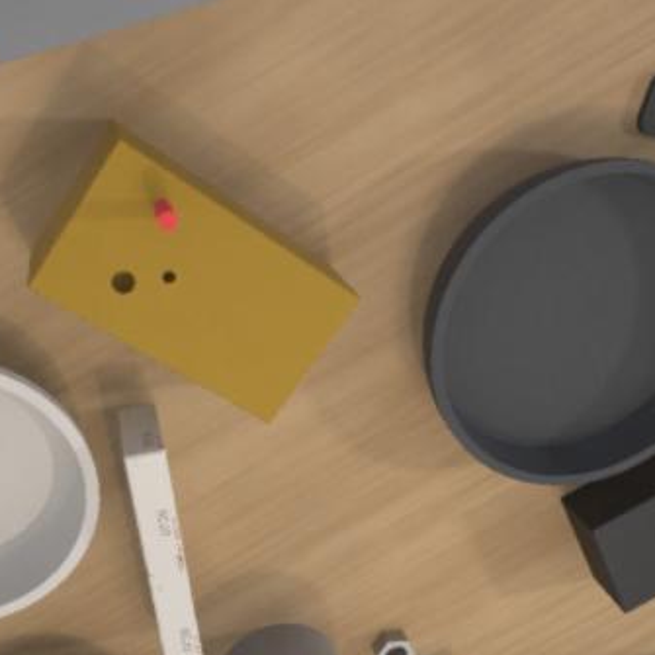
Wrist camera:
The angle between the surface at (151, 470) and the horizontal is 0 deg.
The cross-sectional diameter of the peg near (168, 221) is 0.2 inches.
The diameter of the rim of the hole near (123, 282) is 0.3 inches.
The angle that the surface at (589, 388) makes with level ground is 0 deg.
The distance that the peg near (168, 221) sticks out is 0.7 inches.
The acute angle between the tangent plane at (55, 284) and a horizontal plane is 0 deg.
